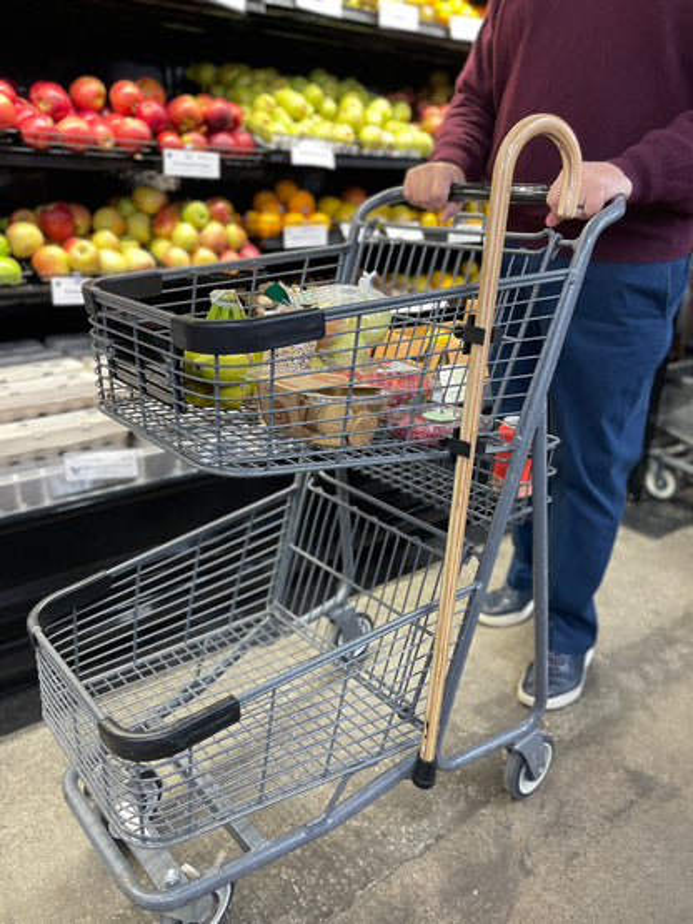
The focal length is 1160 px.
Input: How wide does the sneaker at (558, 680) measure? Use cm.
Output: 9.8 centimetres
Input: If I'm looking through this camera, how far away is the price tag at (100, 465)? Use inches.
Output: 85.6 inches
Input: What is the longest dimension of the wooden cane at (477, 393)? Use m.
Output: 0.862 metres
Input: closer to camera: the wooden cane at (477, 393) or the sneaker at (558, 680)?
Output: The wooden cane
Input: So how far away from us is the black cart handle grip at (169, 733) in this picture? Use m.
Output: 1.390 metres
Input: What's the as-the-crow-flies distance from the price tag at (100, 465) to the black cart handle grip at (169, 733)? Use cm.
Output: 88.1 centimetres
